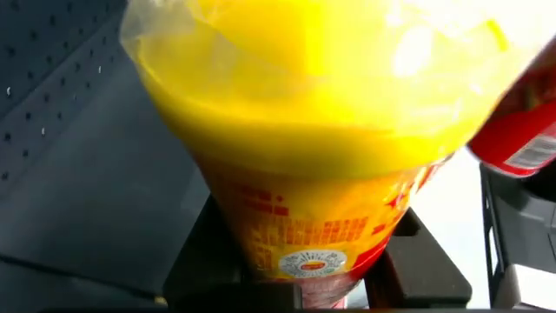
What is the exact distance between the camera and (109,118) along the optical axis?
32.3 cm

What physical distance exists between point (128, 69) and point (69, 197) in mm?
189

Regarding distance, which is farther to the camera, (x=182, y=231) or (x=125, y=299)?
(x=182, y=231)

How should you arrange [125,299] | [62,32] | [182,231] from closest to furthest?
[125,299] < [182,231] < [62,32]

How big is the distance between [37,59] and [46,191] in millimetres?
125

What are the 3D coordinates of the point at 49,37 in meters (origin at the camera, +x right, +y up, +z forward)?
(-0.222, 0.120, 0.278)

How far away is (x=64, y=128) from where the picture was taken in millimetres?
309

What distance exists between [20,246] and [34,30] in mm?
192

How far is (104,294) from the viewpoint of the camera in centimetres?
22.1

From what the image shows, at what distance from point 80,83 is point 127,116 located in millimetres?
63

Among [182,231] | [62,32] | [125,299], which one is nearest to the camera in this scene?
[125,299]

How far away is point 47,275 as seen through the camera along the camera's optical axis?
22.5 centimetres

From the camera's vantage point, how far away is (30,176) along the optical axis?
0.27 metres

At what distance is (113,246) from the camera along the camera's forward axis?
0.24 meters

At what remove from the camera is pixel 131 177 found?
0.28m

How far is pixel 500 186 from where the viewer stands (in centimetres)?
45.9

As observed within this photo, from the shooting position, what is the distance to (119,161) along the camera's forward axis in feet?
0.95

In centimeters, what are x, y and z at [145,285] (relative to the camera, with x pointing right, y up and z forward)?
(-10.4, -9.8, 22.6)

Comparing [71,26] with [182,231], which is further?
[71,26]

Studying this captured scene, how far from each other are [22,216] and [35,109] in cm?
10.1

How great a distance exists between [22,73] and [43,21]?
0.178ft

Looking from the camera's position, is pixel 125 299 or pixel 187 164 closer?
pixel 125 299

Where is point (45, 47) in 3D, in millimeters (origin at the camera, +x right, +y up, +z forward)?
(-223, 110, 276)
